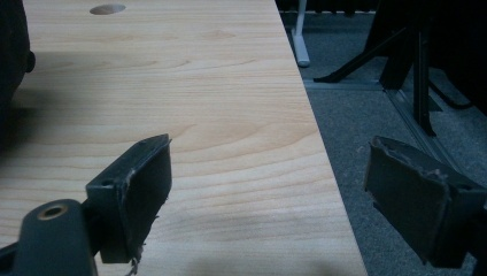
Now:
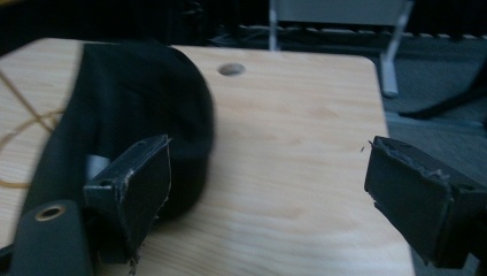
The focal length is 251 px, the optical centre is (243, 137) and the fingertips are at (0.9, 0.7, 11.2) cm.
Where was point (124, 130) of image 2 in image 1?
out of view
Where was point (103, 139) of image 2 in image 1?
out of view
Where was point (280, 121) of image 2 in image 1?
[166, 47]
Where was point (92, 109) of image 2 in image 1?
out of view
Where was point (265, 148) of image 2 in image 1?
[144, 73]
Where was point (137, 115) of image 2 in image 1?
out of view
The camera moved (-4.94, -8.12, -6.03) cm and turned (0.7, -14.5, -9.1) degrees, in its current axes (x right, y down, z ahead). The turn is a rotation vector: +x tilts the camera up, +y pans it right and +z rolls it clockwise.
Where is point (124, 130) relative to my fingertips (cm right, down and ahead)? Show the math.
Same point in image 1: out of view, so can't triangulate
Depth ≈ 17.7 cm
Right of the camera = (x - centre x) · depth / focal length = (124 - 243) · 17.7 / 251 = -8.4 cm
Down from the camera = (y - centre y) · depth / focal length = (130 - 137) · 17.7 / 251 = -0.5 cm
Offset = (right, down, depth) - fingertips = (-8.4, -0.5, 17.7) - (0.9, 0.7, 11.2) = (-9.3, -1.2, 6.5) cm
Between the fingers? no
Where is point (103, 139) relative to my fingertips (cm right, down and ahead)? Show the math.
Same point in image 1: out of view, so can't triangulate
Depth ≈ 17.1 cm
Right of the camera = (x - centre x) · depth / focal length = (103 - 243) · 17.1 / 251 = -9.5 cm
Down from the camera = (y - centre y) · depth / focal length = (139 - 137) · 17.1 / 251 = 0.1 cm
Offset = (right, down, depth) - fingertips = (-9.5, 0.1, 17.1) - (0.9, 0.7, 11.2) = (-10.4, -0.6, 5.9) cm
Between the fingers? no
